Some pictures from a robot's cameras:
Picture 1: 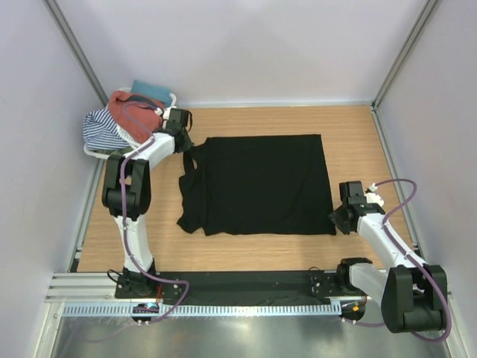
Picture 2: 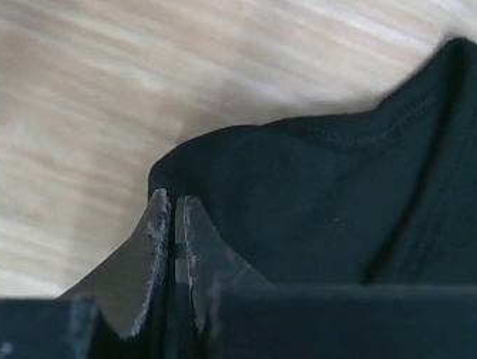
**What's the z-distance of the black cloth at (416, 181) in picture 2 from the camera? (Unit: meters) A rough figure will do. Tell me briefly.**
0.21 m or so.

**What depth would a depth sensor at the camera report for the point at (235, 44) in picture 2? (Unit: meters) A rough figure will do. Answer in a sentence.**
That's 0.19 m.

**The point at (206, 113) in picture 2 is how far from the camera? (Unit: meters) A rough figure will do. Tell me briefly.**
0.19 m from the camera.

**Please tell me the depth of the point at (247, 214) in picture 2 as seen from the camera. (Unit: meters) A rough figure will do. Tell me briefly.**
Somewhere near 0.20 m.

